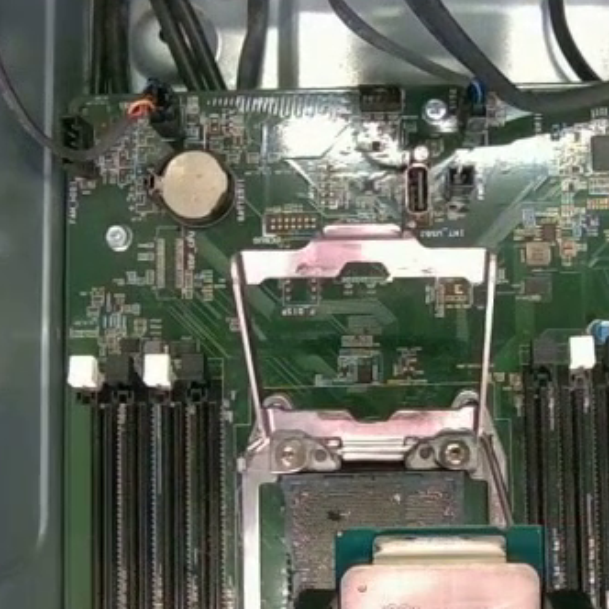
Operator: Which way should someone move the round coin battery so it appears centred left-to-right in the photo, with the camera unchanged?
Robot: Right
Operator: The gripper's maximum opening is 5.3cm. Is the round coin battery narrow enough to go between the fingers?
Robot: Yes
